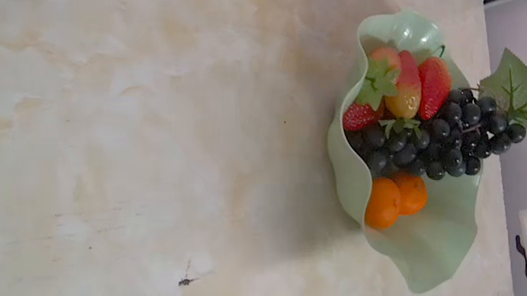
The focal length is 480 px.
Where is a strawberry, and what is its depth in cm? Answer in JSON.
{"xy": [437, 82], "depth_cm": 43.1}
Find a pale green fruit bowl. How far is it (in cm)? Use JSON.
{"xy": [427, 243], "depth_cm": 45.1}
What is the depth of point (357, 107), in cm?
39.4
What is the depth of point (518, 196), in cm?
77.2
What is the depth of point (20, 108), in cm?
23.7
